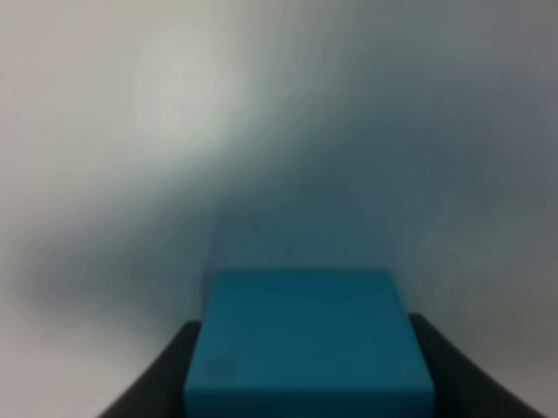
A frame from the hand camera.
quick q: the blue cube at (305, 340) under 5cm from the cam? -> no
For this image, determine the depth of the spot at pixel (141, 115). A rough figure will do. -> 11cm
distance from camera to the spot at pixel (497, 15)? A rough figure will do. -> 10cm
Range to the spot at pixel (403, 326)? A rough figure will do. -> 11cm
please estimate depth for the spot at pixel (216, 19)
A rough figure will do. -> 11cm
